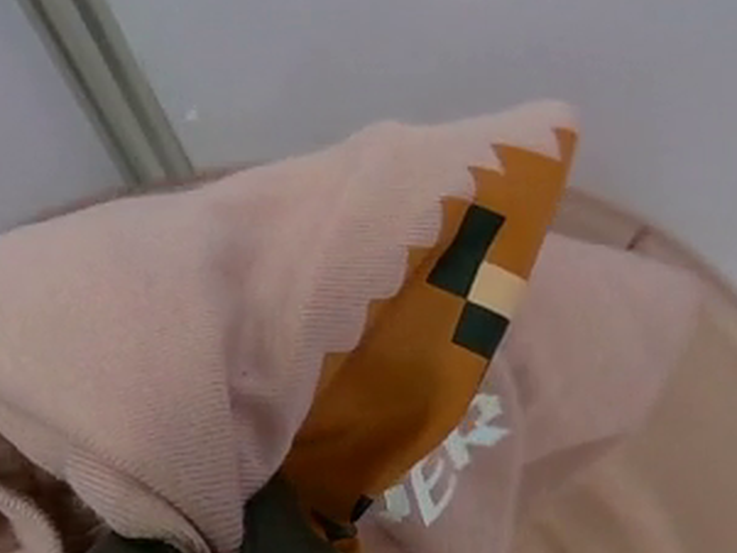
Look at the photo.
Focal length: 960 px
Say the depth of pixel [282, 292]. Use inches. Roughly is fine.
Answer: 5 inches.
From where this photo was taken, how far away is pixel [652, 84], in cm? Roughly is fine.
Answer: 40 centimeters.
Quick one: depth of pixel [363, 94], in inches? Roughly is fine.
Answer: 19 inches.
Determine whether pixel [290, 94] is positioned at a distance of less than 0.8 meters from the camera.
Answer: Yes.
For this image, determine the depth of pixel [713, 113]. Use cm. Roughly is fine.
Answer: 40 centimeters.
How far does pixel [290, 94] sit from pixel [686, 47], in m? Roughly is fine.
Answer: 0.20 meters.
